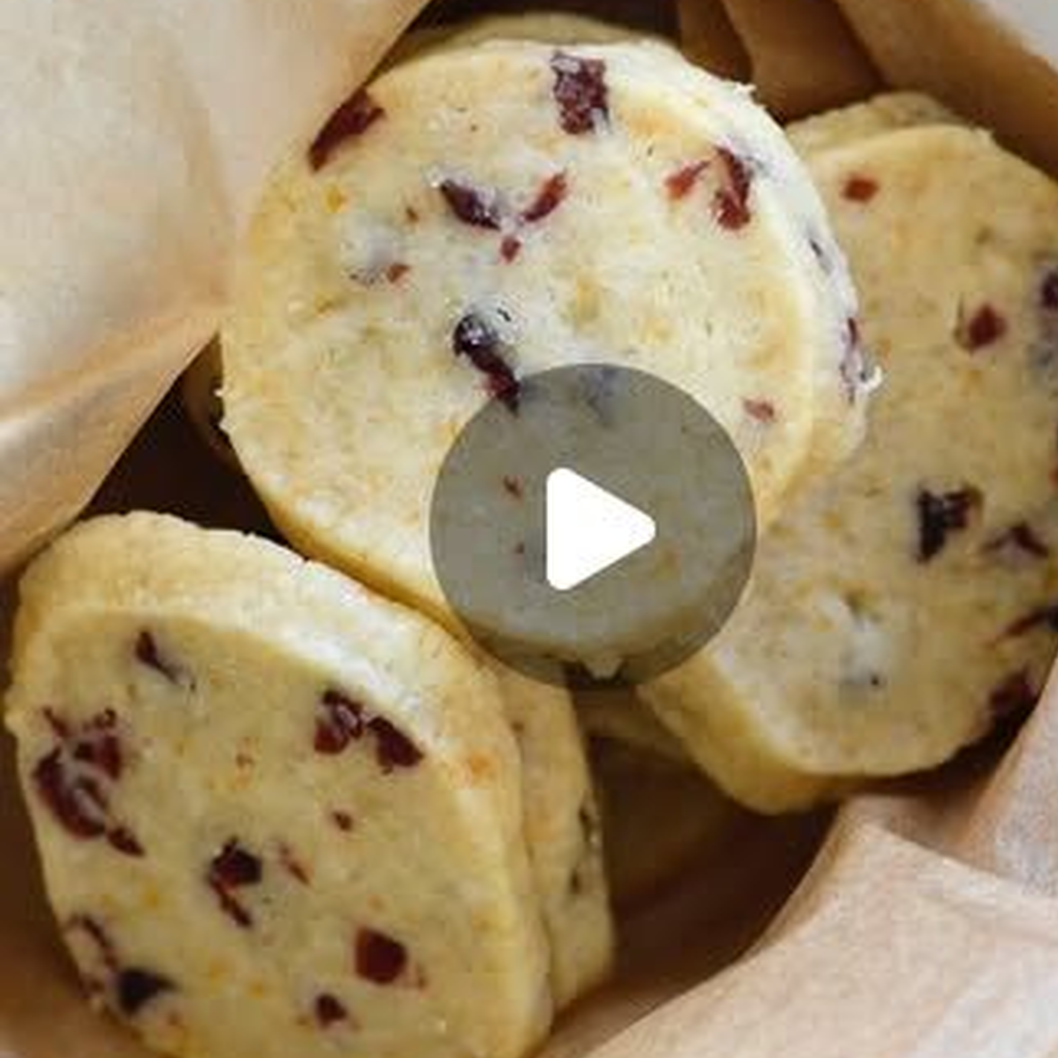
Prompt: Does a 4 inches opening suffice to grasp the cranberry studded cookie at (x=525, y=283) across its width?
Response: yes

